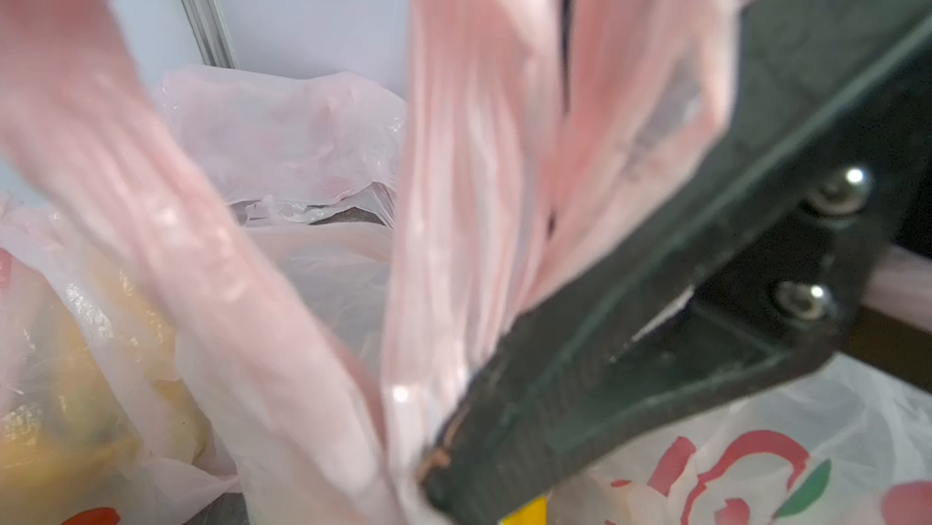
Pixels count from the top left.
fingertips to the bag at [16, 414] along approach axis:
12.0 centimetres
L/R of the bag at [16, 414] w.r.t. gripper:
Left
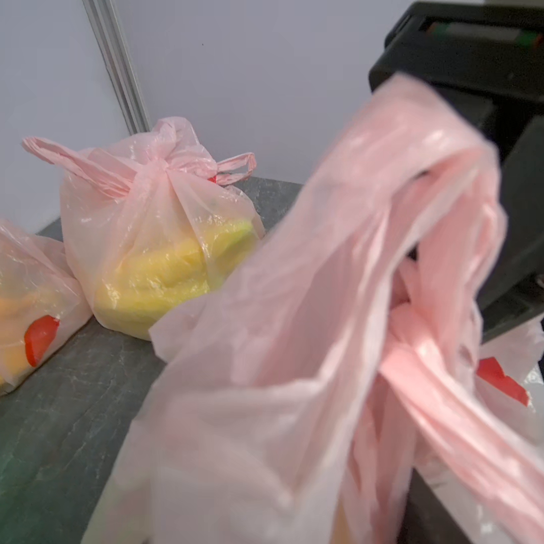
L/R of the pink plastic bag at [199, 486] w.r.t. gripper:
Left
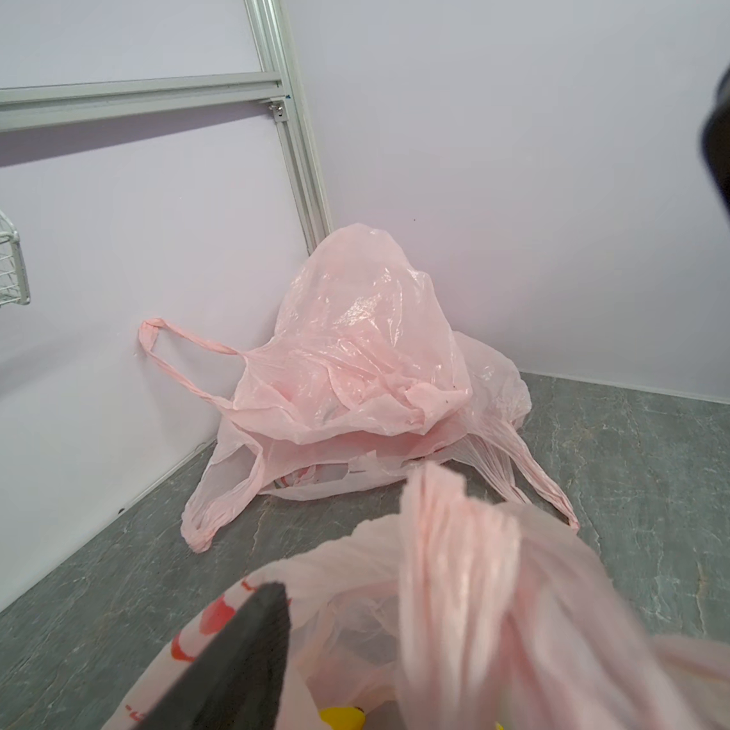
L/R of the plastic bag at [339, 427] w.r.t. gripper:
Left
